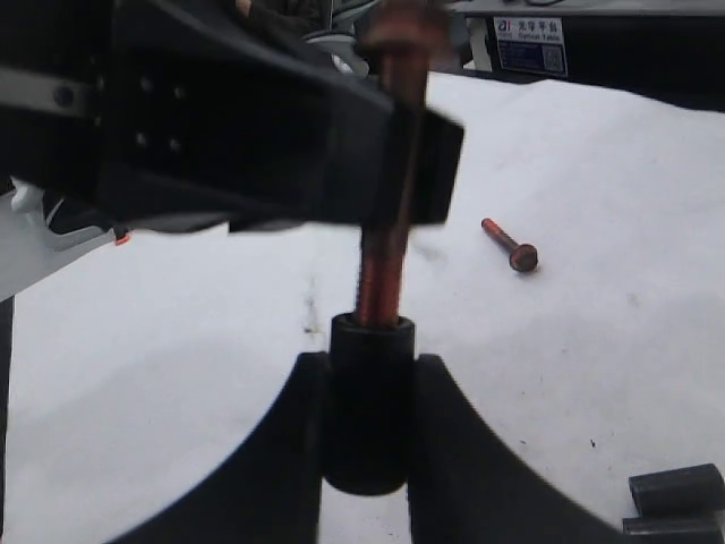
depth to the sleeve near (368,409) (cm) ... 10.4
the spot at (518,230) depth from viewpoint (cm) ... 41.7
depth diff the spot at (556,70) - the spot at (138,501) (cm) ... 36.6
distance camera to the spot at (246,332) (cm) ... 42.5
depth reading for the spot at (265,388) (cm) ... 36.7
